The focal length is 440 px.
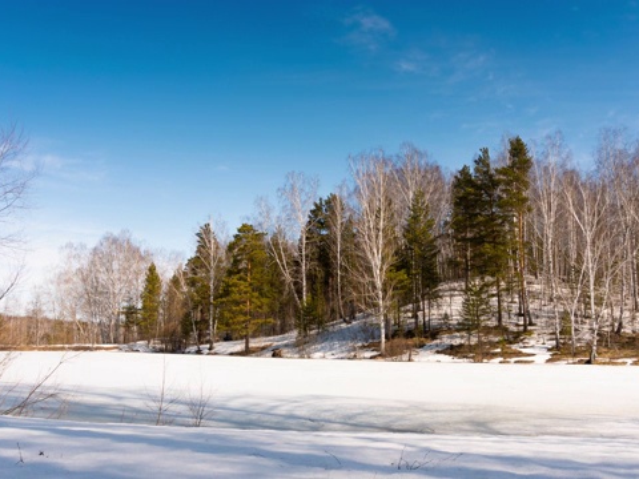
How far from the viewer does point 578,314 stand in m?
27.4

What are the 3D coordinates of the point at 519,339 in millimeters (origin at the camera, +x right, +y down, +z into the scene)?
(11210, 5614, 24119)

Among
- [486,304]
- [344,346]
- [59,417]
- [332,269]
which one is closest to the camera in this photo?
[59,417]

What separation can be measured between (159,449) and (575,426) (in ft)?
22.2

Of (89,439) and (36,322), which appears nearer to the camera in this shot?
(89,439)

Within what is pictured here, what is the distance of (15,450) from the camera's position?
3361 mm

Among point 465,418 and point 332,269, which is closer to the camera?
point 465,418

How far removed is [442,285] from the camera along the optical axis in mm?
38740

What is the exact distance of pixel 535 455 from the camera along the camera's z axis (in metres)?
3.64

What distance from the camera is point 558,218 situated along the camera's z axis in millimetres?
35564

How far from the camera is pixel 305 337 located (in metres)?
31.5

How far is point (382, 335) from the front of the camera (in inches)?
949

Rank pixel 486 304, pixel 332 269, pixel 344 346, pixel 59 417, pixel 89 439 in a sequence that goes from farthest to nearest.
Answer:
1. pixel 332 269
2. pixel 344 346
3. pixel 486 304
4. pixel 59 417
5. pixel 89 439

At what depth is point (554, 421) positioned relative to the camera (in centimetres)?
769

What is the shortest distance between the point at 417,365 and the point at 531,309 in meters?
17.0

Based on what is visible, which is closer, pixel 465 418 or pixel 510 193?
pixel 465 418

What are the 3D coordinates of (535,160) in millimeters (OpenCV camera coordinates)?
(14169, -5176, 28180)

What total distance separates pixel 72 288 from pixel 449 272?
41.4 meters

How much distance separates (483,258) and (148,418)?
21.5 m

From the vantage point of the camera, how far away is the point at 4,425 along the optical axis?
14.5ft

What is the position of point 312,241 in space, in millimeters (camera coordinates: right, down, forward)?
(-519, 163, 35506)

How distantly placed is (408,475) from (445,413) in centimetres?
625

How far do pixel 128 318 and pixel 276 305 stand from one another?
20033 mm
